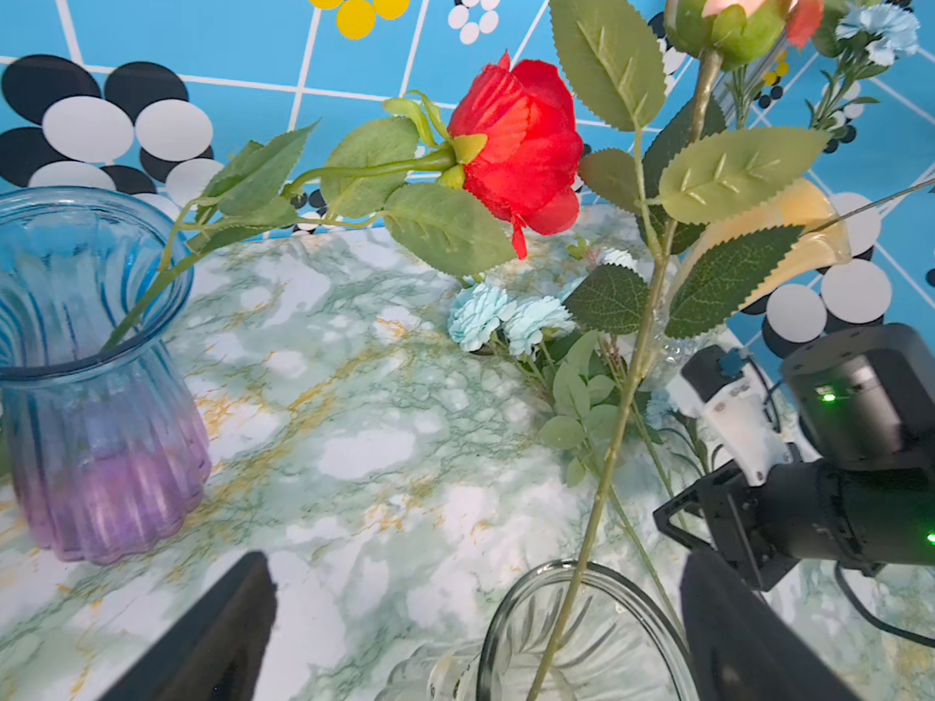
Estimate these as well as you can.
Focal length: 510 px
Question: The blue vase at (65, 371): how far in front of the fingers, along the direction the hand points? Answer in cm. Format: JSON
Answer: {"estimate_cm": 10.2}

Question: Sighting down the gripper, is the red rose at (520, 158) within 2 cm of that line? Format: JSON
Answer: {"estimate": false}

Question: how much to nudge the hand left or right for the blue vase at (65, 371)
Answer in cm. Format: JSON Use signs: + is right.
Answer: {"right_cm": -15.7}

